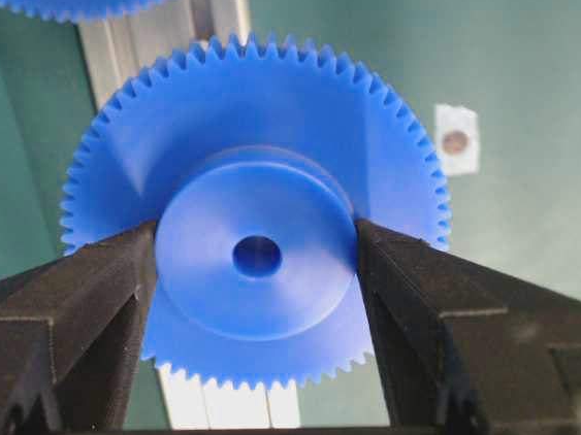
> Estimate the true distance between the spot at x=57, y=292 and the spot at x=517, y=316. Measure in inches.
2.9 in
> How far back from the lens is the spot at x=70, y=81 in inches?
10.7 in
> Along the camera's viewing axis, how much farther is the spot at x=42, y=205 than the spot at x=57, y=292 in inches?
7.5 in
> Give me the depth of the spot at x=54, y=348. Measure in inches.
3.8 in
> Please tell me the depth of the spot at x=517, y=316 as seen from the camera. Measure in inches.
3.8 in
